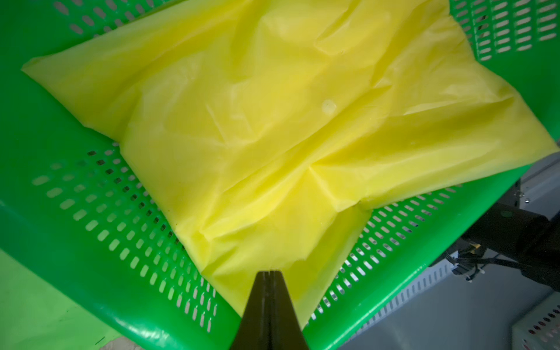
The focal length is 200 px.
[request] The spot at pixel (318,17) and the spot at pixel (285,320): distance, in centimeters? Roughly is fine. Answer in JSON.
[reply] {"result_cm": 17}
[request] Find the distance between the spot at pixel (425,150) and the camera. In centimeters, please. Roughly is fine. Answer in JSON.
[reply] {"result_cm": 16}
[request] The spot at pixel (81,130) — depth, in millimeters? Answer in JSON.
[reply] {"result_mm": 122}
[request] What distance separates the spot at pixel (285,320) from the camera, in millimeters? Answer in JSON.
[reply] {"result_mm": 65}
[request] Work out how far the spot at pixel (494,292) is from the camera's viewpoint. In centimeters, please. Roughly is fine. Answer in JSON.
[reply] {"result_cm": 37}
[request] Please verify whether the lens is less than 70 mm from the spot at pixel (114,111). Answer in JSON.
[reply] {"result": false}
